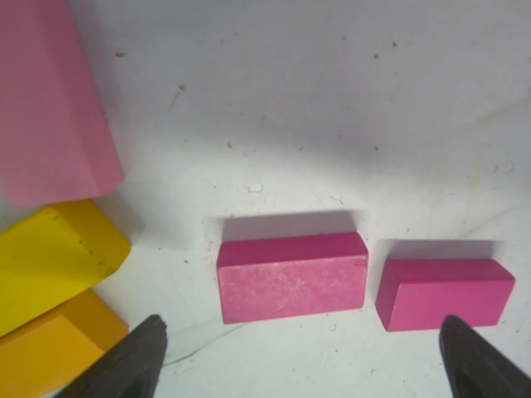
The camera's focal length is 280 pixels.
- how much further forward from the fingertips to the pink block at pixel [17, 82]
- around 0.6 inches
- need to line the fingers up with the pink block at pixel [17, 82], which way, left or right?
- left
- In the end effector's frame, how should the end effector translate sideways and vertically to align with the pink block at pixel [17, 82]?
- left: 3.1 inches and up: 3.0 inches
